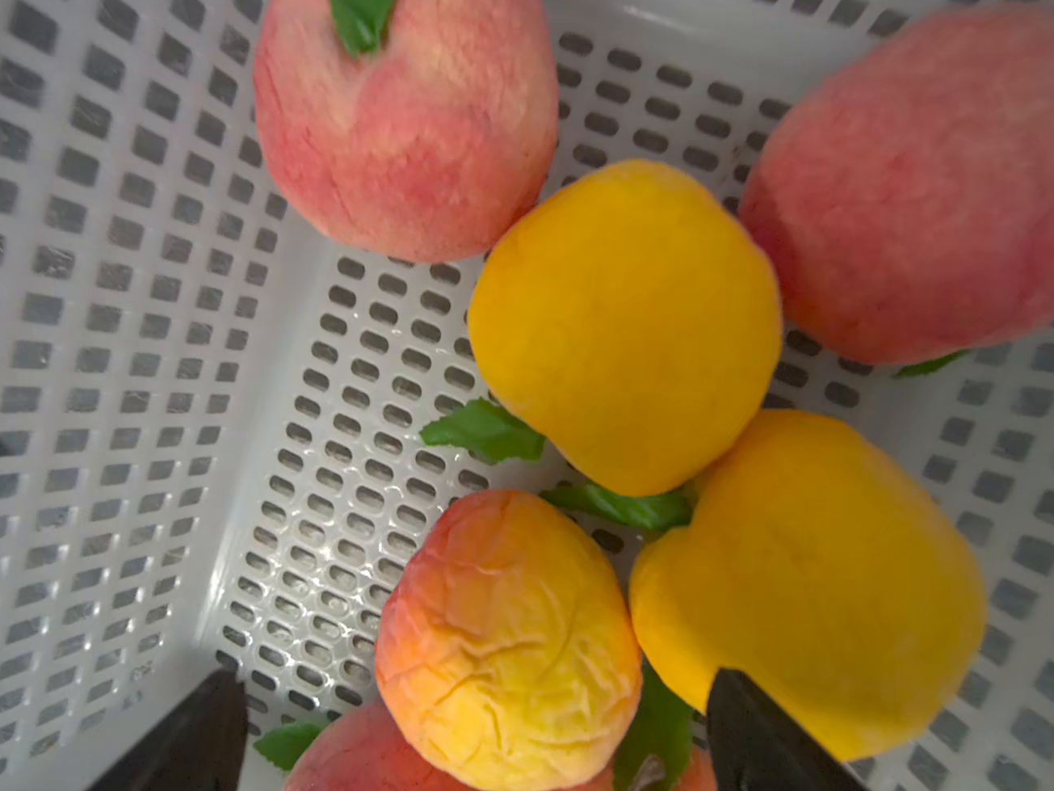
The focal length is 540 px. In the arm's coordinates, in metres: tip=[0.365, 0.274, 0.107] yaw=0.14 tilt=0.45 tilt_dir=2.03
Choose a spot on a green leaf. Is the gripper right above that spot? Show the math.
Green leaf: at (480, 429)
Where the gripper would land: (492, 637)
Offset right in the picture ~ -0.009 m
Offset up in the picture ~ 0.040 m
Picture right, in the arm's axes = (cos(yaw), sin(yaw)) = (cos(0.14), sin(0.14)) = (0.990, 0.140)
Picture up, in the arm's axes = (-sin(yaw), cos(yaw)) = (-0.140, 0.990)
Move = offset right * picture right + offset up * picture up = -0.009 * (0.990, 0.140) + 0.040 * (-0.140, 0.990) = (-0.015, 0.038) m
Target = tip + move = (0.365, 0.274) + (-0.015, 0.038) = (0.350, 0.312) m
Distance to move = sqrt((-0.015)**2 + 0.038**2) = 0.041 m
Lined up (within 0.02 m)? 0.041 >= 0.02, so no
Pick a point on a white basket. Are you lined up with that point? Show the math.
White basket: at (82, 335)
Where the gripper would land: (492, 637)
Offset right in the picture ~ -0.100 m
Offset up in the picture ~ 0.063 m
Picture right, in the arm's axes = (cos(yaw), sin(yaw)) = (cos(0.14), sin(0.14)) = (0.990, 0.140)
Picture up, in the arm's axes = (-sin(yaw), cos(yaw)) = (-0.140, 0.990)
Move = offset right * picture right + offset up * picture up = -0.100 * (0.990, 0.140) + 0.063 * (-0.140, 0.990) = (-0.108, 0.048) m
Target = tip + move = (0.365, 0.274) + (-0.108, 0.048) = (0.257, 0.322) m
Distance to move = sqrt((-0.108)**2 + 0.048**2) = 0.118 m
Lined up (within 0.02 m)? 0.118 >= 0.02, so no
